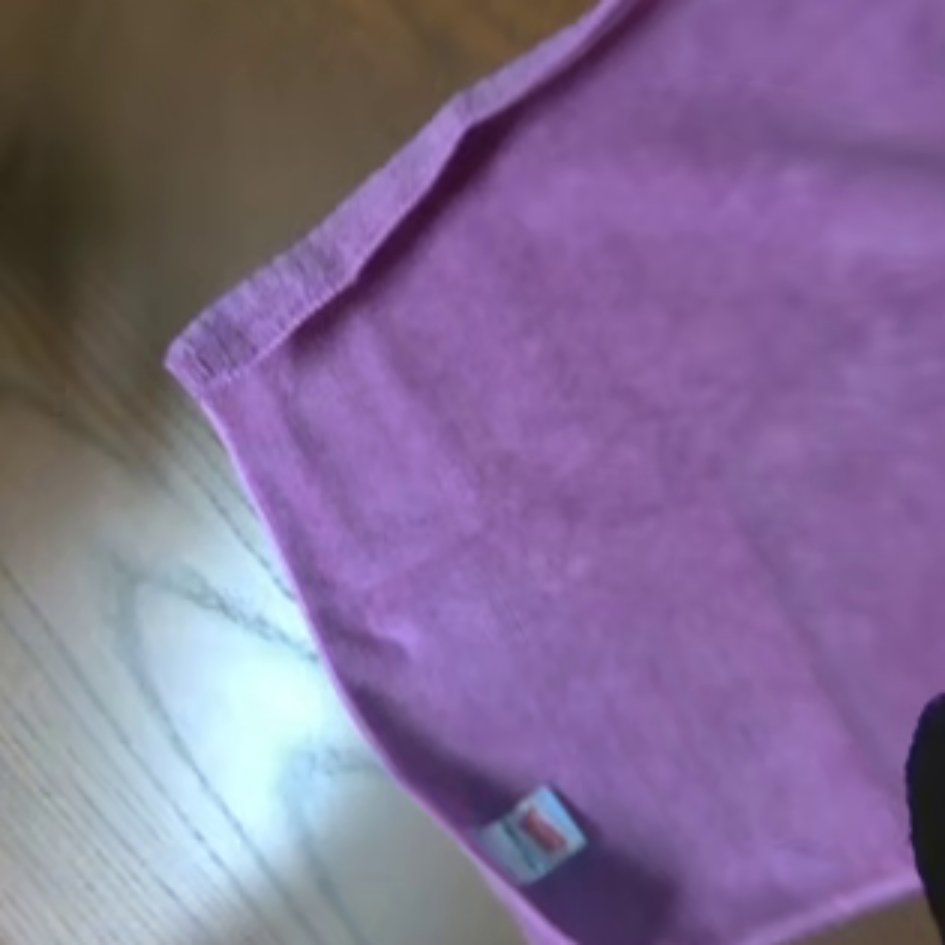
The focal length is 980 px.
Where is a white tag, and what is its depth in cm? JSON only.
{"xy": [529, 841], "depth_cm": 30.7}
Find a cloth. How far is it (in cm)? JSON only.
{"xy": [802, 391], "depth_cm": 28.9}
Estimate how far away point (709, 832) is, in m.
0.295
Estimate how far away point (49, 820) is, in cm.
37.3
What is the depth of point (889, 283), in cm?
28.2
